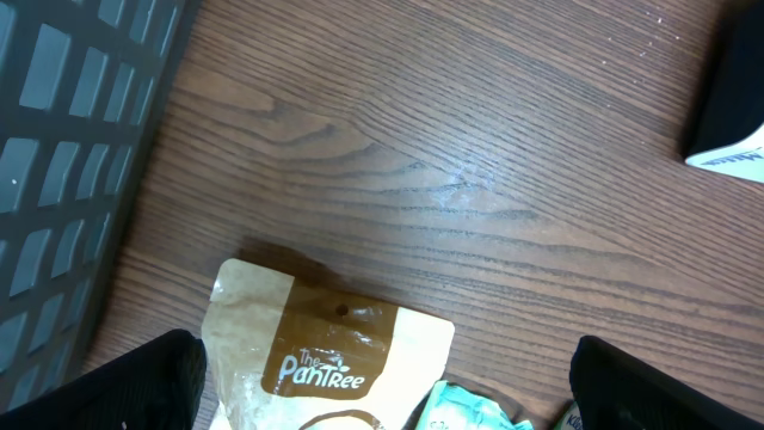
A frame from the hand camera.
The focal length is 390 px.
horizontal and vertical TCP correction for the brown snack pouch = Left by 1.3 inches, down by 4.0 inches
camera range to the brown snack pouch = 9.0 inches
